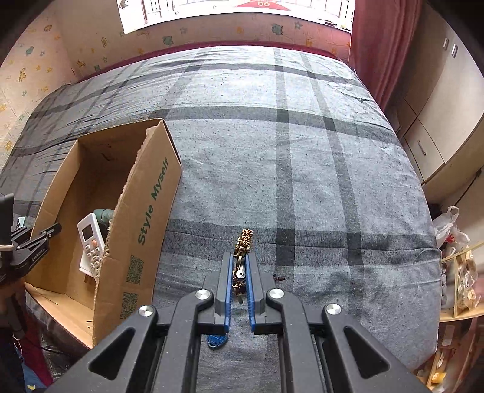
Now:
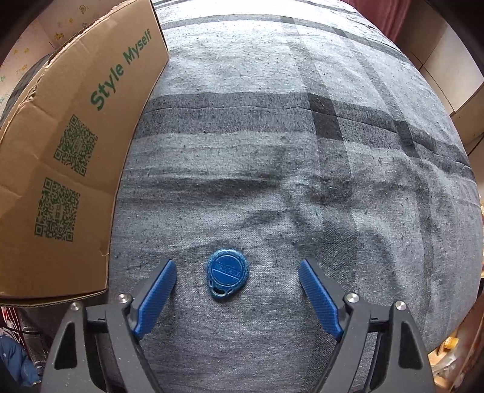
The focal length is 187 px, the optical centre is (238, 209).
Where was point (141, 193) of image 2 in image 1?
[171, 290]
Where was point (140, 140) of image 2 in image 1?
[167, 254]
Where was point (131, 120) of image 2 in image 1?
[160, 240]
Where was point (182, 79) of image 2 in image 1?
[193, 205]
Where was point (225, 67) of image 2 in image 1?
[224, 196]
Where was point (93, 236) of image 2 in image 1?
hidden
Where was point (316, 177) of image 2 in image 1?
hidden
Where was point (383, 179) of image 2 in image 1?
[318, 290]
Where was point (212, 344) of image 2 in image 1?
[206, 369]
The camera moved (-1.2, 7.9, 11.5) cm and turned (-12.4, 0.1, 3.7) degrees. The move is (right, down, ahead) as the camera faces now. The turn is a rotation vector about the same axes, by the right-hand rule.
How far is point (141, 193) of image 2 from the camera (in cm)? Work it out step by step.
Match in image 1: (171, 290)
Lens distortion: too large to triangulate
Depth: about 13.2 cm
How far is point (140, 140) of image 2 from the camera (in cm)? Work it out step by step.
Match in image 1: (167, 254)
Lens distortion: too large to triangulate
Depth: about 14.4 cm
